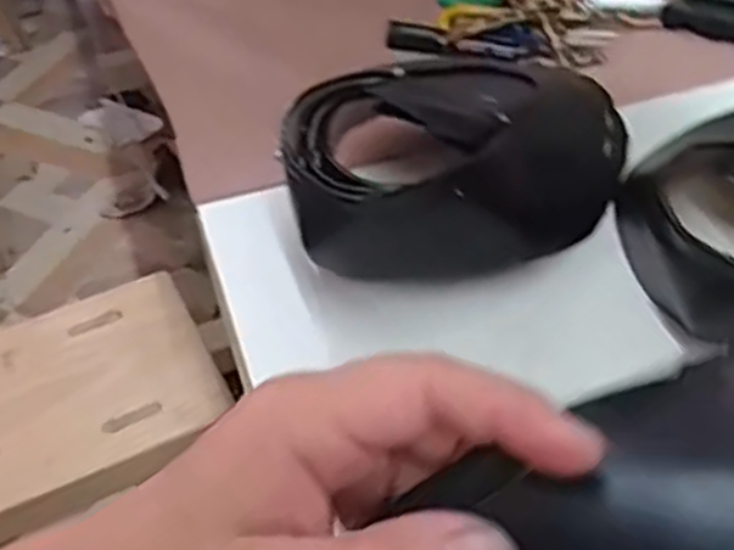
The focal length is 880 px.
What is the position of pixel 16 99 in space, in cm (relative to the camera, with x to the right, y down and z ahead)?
(-77.7, -39.0, 191.2)

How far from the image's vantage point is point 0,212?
1.602m

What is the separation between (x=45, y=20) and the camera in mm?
2179

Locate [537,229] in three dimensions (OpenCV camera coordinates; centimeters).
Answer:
(9.0, -2.4, 47.2)

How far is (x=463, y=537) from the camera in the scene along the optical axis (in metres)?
0.197

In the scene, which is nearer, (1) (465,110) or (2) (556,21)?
(1) (465,110)

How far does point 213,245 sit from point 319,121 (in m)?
0.105

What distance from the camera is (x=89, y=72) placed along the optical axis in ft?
6.020

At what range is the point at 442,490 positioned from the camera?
0.209 m

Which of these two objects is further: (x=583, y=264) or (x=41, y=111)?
(x=41, y=111)

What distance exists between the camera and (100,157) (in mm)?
1728

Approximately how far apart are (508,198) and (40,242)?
1294 mm

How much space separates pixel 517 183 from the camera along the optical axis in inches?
17.57

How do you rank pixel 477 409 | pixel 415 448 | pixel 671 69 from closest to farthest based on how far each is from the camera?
pixel 477 409 → pixel 415 448 → pixel 671 69

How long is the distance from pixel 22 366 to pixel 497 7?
20.55 inches

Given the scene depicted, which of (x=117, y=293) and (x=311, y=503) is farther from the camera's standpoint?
(x=117, y=293)

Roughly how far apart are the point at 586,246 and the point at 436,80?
0.125 meters

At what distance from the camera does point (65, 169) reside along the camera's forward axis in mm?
1669

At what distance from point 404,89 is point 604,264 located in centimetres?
14.7

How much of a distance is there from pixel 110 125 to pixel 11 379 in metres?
1.093

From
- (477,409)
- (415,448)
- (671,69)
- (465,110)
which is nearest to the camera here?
(477,409)

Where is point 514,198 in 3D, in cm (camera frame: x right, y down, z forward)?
(7.4, -3.9, 45.0)

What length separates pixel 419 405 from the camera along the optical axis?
0.196 m
